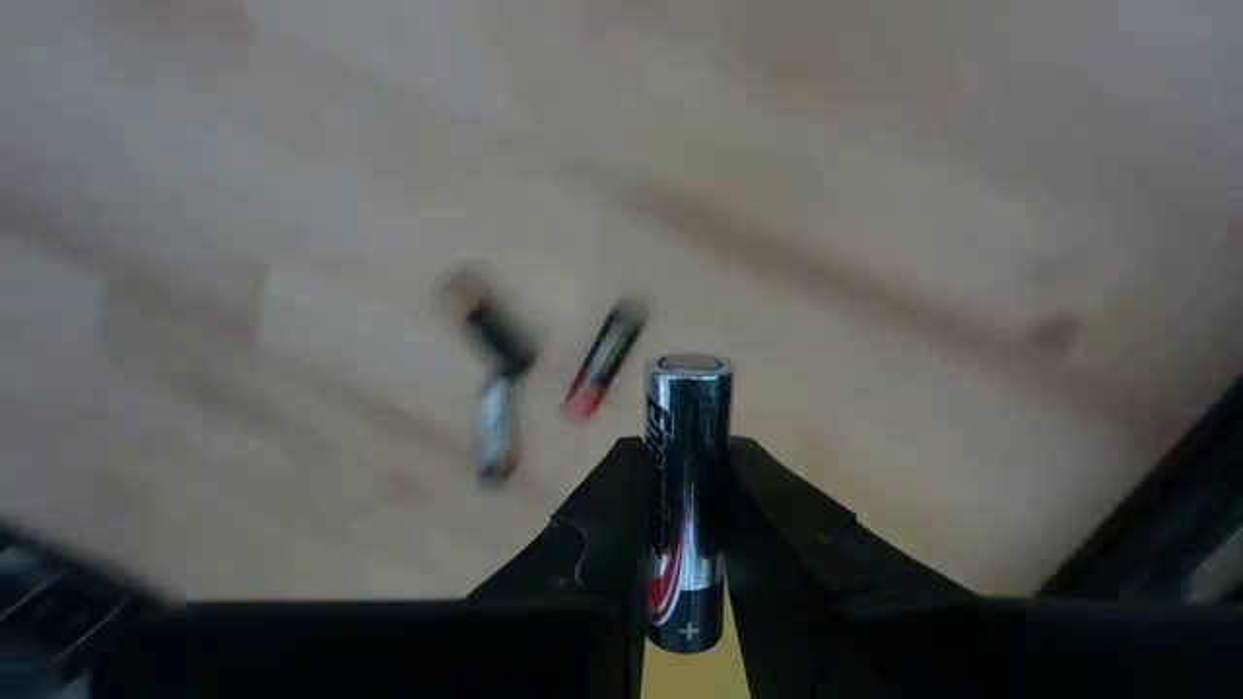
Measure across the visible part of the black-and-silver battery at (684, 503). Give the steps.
Actual span ~ 4.8 cm
Endpoints: (681, 653), (689, 354)
Span in pixels = sqrt((689 - 681)**2 + (653 - 354)**2) = 299 px
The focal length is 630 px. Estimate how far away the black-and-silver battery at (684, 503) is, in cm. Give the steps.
Distance from the camera = focal length * actual span / span in pixels = 630 * 4.8 / 299 = 10.1 cm
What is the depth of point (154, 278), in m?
0.29
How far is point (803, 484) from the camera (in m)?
0.08
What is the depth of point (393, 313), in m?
0.27
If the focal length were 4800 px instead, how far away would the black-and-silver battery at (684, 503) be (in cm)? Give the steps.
Distance from the camera = focal length * actual span / span in pixels = 4800 * 4.8 / 299 = 77.1 cm
